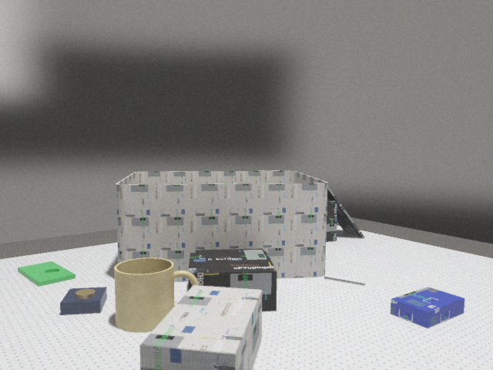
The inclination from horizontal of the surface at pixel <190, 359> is 90°.
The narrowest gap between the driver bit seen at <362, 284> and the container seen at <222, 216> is 0.01m.
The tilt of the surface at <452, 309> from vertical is 0°.
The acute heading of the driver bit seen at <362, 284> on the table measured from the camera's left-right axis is 31°.
